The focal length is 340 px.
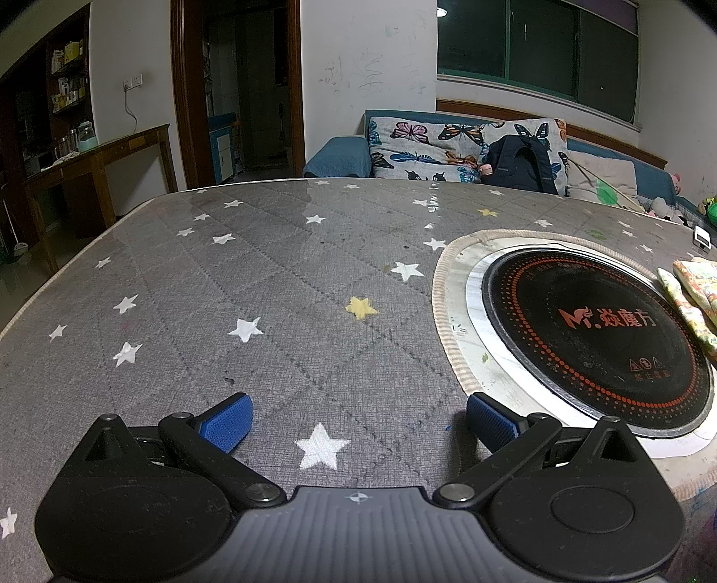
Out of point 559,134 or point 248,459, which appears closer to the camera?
point 248,459

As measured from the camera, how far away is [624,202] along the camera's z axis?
1.29 m

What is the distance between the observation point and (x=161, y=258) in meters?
0.28

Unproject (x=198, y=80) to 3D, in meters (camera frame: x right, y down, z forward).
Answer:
(-1.033, -1.509, 1.561)

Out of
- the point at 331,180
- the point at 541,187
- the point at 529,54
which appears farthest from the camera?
the point at 529,54

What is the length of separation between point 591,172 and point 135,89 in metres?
2.75

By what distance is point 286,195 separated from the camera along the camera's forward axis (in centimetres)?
40.3

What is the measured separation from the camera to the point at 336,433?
0.455ft

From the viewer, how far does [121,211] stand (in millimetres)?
1869

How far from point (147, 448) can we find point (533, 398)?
17.0cm

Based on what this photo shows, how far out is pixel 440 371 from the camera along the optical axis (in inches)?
6.62

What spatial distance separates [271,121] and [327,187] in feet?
11.05

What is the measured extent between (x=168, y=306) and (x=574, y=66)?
3.03m

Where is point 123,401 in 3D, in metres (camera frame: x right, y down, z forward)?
(-0.129, 0.046, 0.146)

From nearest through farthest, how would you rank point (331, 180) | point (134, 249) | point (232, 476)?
point (232, 476) → point (134, 249) → point (331, 180)

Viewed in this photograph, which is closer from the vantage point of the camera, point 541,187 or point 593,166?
point 541,187

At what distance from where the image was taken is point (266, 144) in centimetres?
318.4

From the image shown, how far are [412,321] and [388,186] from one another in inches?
11.34

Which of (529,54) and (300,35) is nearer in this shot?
(300,35)

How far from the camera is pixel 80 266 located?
0.28 metres

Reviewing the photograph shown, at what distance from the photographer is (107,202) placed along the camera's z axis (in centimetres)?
121.2

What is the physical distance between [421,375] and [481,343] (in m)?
0.05

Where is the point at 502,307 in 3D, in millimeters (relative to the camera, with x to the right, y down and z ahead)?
(97, -6, 216)
